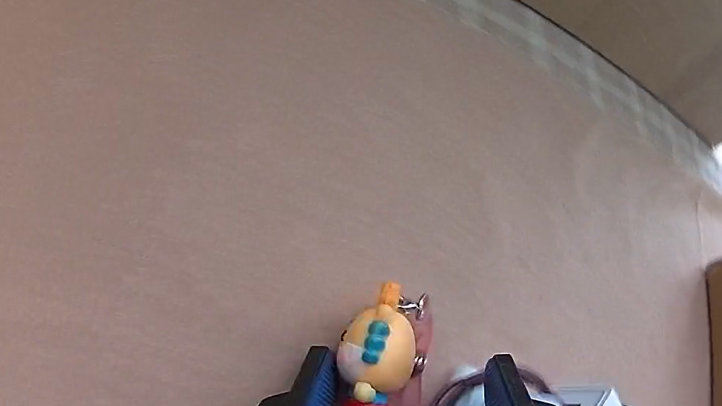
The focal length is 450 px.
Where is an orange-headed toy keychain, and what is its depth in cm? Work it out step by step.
Location: (384, 344)
Endpoints: (336, 352), (406, 387)
Span in pixels = sqrt((406 - 336)^2 + (387 - 352)^2) = 78 px
True span: about 2.0 cm
Distance from the camera = focal length * true span / span in pixels = 450 * 2.0 / 78 = 11.5 cm
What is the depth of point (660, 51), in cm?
25.0
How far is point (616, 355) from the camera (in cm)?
18.8
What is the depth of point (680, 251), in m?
0.244
